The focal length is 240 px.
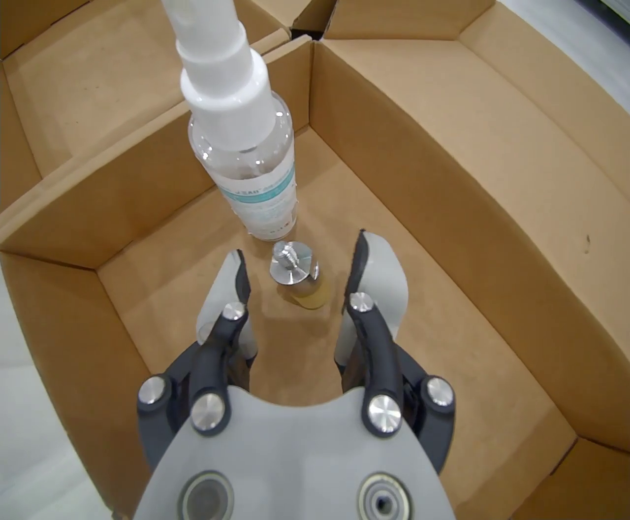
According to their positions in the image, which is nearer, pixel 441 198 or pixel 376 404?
pixel 376 404

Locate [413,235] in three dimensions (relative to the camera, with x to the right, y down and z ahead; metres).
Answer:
(0.080, -0.012, 0.178)

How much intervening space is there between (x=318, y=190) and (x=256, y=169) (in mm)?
103

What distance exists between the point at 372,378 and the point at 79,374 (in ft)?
0.47

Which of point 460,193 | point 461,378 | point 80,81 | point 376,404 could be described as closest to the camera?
point 376,404

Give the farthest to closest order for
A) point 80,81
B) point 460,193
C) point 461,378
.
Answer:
point 80,81 > point 461,378 > point 460,193

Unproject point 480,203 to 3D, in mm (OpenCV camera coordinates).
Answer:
(91, -26, 119)

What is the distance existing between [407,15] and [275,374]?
0.919 ft

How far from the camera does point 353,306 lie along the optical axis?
0.09 metres

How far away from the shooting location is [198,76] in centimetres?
6.1

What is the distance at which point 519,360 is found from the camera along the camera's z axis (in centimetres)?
15.8

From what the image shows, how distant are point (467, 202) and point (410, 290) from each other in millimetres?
73

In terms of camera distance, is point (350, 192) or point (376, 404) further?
point (350, 192)

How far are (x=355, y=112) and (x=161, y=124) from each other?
0.12 meters

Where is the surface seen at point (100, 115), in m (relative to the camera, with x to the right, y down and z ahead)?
(-0.192, -0.126, 0.204)

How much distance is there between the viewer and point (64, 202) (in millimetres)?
119

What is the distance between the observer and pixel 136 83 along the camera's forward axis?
0.21m

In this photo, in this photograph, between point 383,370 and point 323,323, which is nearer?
point 383,370

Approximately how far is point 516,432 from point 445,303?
3.97 inches

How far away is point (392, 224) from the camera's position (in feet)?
0.59

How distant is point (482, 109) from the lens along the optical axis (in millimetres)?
159

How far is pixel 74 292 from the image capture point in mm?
141

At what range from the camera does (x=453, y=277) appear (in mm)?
168
